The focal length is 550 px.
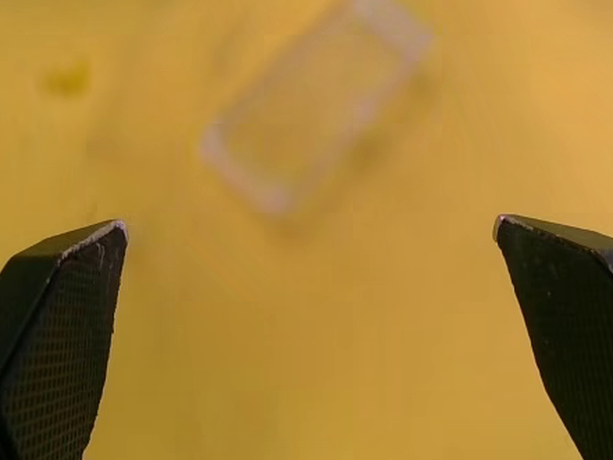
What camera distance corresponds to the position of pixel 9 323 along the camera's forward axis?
0.201ft

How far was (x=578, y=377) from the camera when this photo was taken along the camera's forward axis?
0.270ft

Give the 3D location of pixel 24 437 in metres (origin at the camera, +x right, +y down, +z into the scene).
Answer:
(-0.031, 0.023, 0.060)

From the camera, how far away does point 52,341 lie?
6.7 cm

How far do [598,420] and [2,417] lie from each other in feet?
0.245

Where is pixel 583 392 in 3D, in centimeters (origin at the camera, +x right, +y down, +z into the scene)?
(3.9, 2.3, 8.2)

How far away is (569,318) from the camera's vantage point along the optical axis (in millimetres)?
84

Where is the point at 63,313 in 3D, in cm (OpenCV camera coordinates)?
(-3.2, 1.1, 7.1)

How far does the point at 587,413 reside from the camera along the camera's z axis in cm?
8.1

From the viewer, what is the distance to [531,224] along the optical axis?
0.324ft

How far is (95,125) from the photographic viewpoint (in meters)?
0.166

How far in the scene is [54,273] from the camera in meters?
0.069

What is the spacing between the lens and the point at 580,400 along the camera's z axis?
0.272ft
